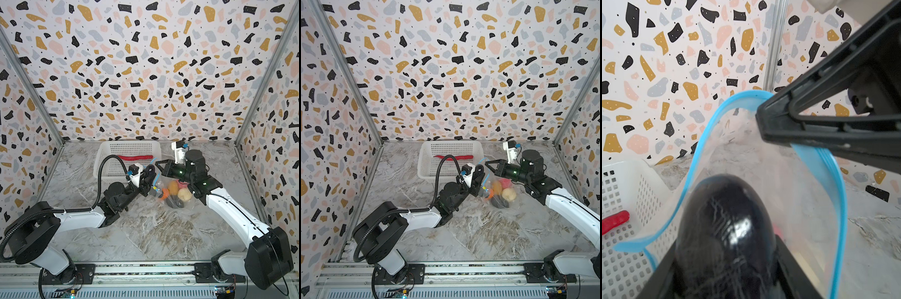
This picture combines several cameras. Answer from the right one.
In gripper coordinates, how is the dark eggplant at [723, 225] offset from the fingertips? Roughly is fine.
Left by 0.00 metres, then up by 0.03 metres, then back by 0.02 metres.
